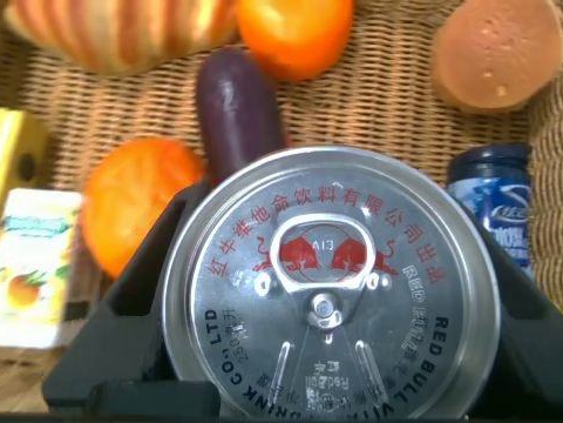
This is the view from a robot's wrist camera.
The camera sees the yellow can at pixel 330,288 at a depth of 7 cm.
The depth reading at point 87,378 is 6 cm.
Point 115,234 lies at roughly 18 cm from the camera.
